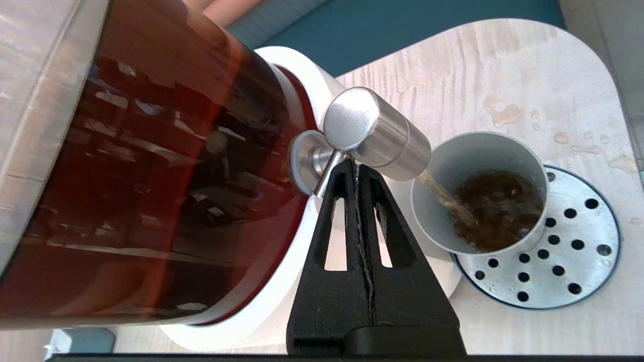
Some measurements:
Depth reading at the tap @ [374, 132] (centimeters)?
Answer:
11.9 centimeters
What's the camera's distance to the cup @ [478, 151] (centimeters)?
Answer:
22.6 centimeters
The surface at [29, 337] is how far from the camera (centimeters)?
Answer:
82.7 centimeters
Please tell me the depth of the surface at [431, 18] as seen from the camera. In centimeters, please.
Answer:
82.8 centimeters
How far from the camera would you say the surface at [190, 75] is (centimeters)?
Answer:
14.1 centimeters
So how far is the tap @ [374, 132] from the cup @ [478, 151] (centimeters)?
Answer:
13.9 centimeters
